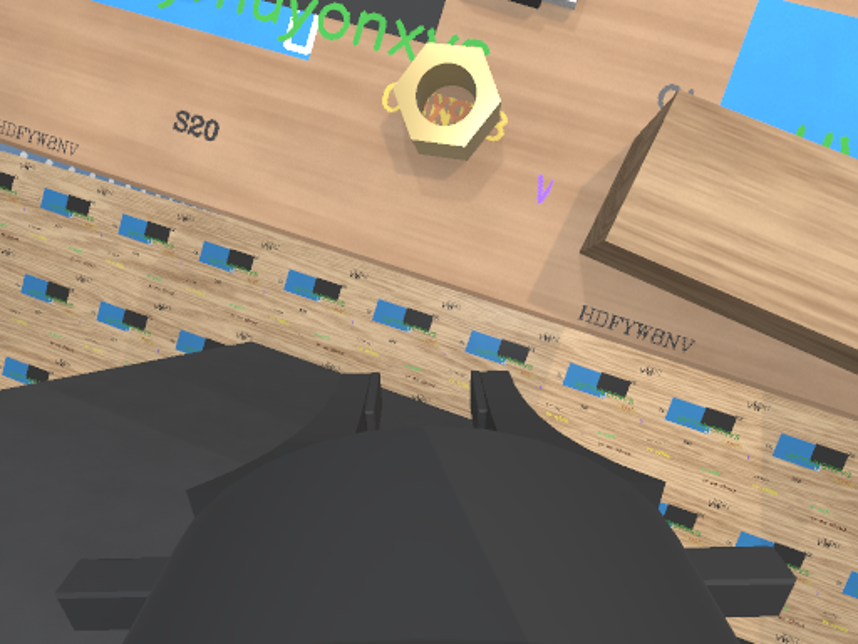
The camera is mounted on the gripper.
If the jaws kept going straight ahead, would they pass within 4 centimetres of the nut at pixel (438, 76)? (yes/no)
No
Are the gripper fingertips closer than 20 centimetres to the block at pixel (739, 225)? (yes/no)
Yes
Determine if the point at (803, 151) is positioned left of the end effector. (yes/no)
No
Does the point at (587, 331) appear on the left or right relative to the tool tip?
right
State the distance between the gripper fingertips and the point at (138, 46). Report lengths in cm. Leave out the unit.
18.8
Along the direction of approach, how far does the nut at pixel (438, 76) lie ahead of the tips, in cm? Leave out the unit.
8.8
